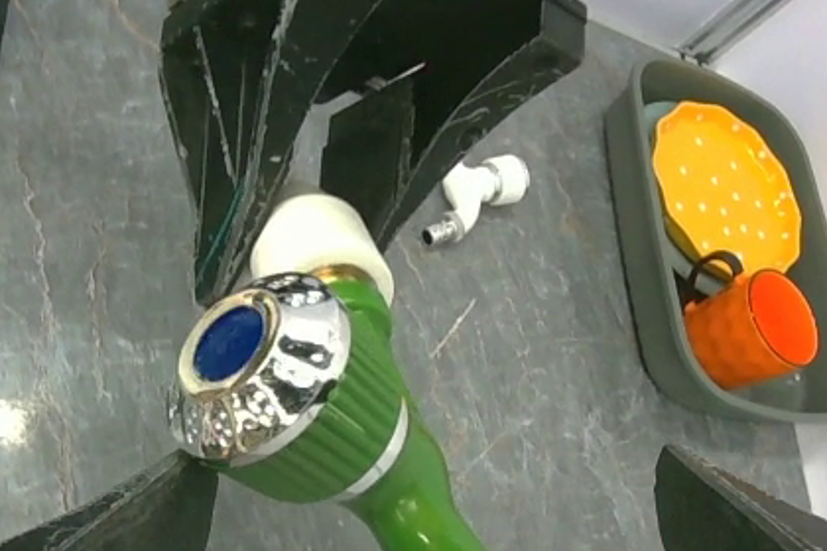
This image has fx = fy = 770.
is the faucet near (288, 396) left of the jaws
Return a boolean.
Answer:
True
